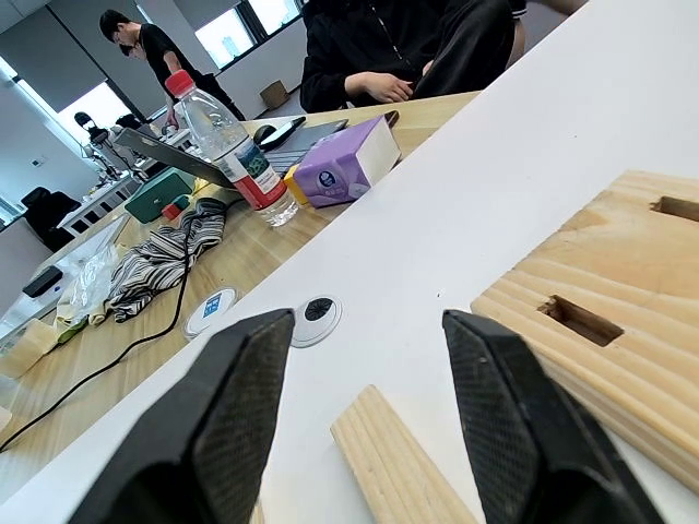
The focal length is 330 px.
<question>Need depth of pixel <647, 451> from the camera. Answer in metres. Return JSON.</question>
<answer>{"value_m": 0.116}</answer>
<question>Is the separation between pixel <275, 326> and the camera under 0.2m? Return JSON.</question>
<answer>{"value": true}</answer>
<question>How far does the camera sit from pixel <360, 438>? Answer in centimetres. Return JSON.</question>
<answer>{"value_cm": 17.5}</answer>
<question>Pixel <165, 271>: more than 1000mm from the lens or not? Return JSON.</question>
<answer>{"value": false}</answer>
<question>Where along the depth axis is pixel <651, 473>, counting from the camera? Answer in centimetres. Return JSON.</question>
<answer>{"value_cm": 11.6}</answer>
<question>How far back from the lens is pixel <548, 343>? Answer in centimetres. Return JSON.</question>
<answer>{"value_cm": 14.5}</answer>
